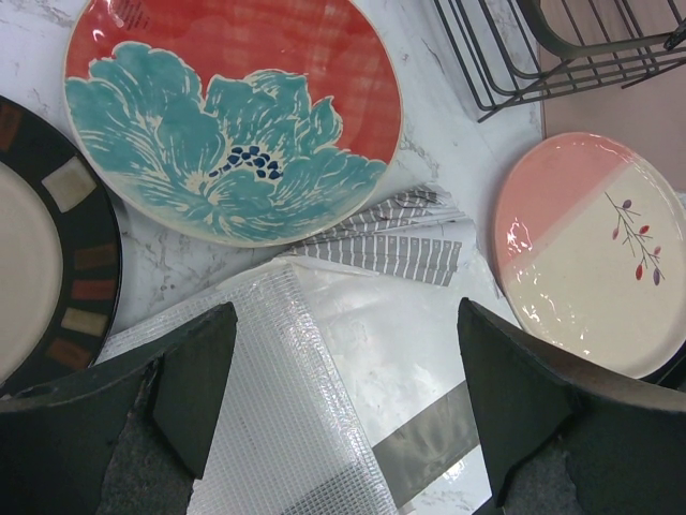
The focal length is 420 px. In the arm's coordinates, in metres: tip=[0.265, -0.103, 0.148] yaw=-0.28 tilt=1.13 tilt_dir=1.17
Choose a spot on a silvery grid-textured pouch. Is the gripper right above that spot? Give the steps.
Silvery grid-textured pouch: at (312, 376)
Where the gripper would land: (300, 333)
Error right in the picture ≈ 0.008 m
Error up in the picture ≈ -0.026 m
Picture right, in the arm's axes = (cos(yaw), sin(yaw)) = (cos(-0.28), sin(-0.28)) = (0.961, -0.276)
Picture up, in the arm's axes = (-sin(yaw), cos(yaw)) = (0.276, 0.961)
Move = error right · picture right + error up · picture up = 0.008 · (0.961, -0.276) + (-0.026) · (0.276, 0.961) = (0.001, -0.027) m
Target = tip + move = (0.265, -0.103) + (0.001, -0.027) = (0.266, -0.130) m
Distance to move = √(0.001² + (-0.027)²) = 0.027 m
Lined up (within 0.02 m)? 0.027 ≥ 0.02, so no
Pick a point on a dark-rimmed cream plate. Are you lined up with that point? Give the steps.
Dark-rimmed cream plate: at (65, 269)
Where the gripper would land: (300, 333)
Error right in the picture ≈ -0.136 m
Error up in the picture ≈ 0.034 m
Picture right, in the arm's axes = (cos(yaw), sin(yaw)) = (cos(-0.28), sin(-0.28)) = (0.961, -0.276)
Picture up, in the arm's axes = (-sin(yaw), cos(yaw)) = (0.276, 0.961)
Move = error right · picture right + error up · picture up = -0.136 · (0.961, -0.276) + 0.034 · (0.276, 0.961) = (-0.121, 0.070) m
Target = tip + move = (0.265, -0.103) + (-0.121, 0.070) = (0.144, -0.033) m
Distance to move = √((-0.121)² + 0.070²) = 0.140 m
Lined up (within 0.02 m)? 0.140 ≥ 0.02, so no
